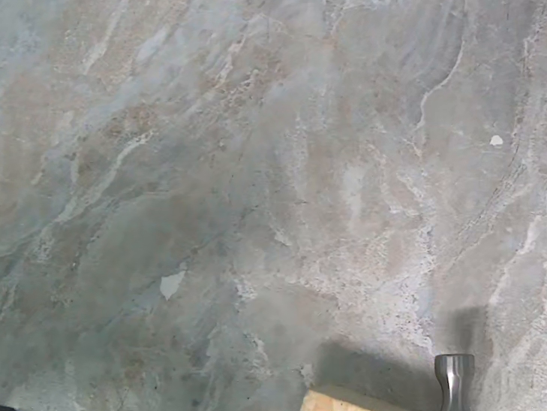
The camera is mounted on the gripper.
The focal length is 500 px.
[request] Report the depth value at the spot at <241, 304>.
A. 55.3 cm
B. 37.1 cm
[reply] B
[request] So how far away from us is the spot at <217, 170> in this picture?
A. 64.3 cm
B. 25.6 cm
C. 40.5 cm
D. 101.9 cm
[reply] C
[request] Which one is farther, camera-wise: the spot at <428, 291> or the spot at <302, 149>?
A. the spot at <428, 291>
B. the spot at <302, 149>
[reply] B
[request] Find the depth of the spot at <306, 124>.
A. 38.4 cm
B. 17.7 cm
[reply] A
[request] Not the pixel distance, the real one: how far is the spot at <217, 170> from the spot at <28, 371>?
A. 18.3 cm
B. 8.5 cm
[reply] A
